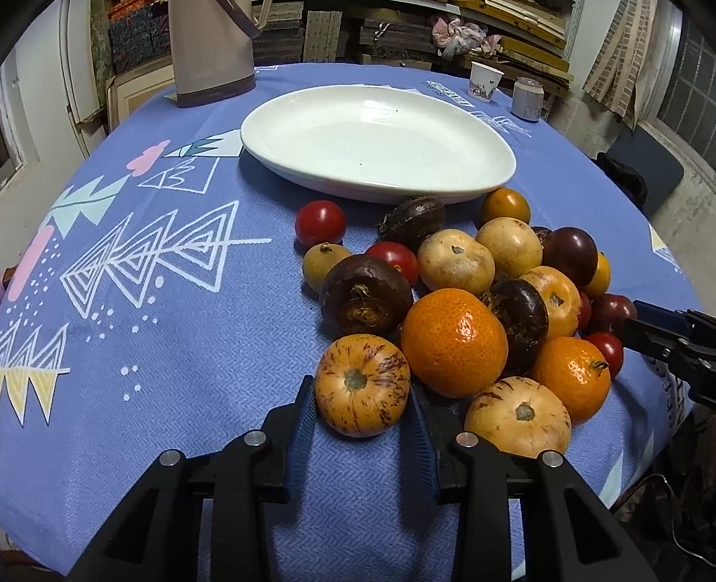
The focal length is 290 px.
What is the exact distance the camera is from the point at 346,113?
1.005ft

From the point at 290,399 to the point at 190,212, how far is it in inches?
6.56

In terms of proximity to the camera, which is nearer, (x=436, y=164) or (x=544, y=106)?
(x=436, y=164)

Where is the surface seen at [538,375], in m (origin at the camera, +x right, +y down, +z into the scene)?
(0.083, 0.038, 0.112)

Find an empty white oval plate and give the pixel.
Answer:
[456,187]

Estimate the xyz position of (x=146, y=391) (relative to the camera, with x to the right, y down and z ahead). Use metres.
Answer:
(-0.108, 0.049, 0.113)

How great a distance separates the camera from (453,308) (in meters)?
0.109

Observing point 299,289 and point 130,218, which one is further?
point 130,218

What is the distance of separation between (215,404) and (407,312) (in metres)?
0.097

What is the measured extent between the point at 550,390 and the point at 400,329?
73 millimetres

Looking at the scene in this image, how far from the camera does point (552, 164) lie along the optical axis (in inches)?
12.92

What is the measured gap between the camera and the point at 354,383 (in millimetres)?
102

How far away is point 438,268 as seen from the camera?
14.5cm

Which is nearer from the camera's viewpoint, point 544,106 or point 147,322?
point 147,322

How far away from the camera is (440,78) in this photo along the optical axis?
1.912 ft

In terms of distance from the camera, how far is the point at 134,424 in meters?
0.101

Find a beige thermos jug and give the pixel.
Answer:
[209,44]

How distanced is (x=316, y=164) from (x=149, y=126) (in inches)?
14.11

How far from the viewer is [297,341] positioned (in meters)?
0.139

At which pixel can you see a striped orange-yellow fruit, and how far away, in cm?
[361, 383], 10.1 cm

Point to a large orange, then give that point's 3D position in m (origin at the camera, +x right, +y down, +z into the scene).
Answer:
(454,341), at (0.035, 0.018, 0.102)
